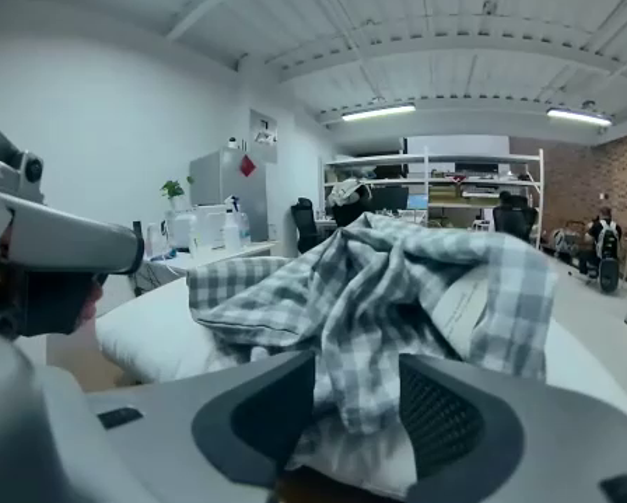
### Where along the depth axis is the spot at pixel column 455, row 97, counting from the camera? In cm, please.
245.2 cm

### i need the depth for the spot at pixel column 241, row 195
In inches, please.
70.8 in

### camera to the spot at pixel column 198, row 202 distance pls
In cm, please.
183.7 cm

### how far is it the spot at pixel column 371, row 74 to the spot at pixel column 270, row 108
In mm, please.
1449 mm

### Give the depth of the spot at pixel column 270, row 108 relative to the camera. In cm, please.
237.8 cm

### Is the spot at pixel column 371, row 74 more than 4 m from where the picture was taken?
no

